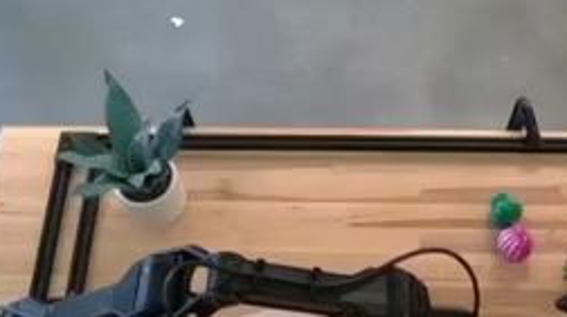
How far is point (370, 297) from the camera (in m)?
0.779
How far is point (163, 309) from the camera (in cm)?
76.3
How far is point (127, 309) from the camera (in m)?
0.790
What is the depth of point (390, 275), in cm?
79.4
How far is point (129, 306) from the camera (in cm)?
78.8
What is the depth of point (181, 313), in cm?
75.1
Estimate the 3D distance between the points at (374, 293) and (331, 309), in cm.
5.0
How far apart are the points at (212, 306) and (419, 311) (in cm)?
23.9
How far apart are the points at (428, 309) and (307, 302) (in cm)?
16.1
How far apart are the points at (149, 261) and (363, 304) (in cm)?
24.0
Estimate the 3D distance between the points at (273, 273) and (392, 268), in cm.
13.4
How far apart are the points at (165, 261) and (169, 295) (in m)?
0.040
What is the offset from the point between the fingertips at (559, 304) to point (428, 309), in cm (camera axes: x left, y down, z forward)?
16.8, 0.2, -4.5
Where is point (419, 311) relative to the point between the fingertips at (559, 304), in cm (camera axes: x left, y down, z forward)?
18.0, 0.4, -5.6
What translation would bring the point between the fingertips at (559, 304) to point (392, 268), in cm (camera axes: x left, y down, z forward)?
21.3, -4.6, -9.5
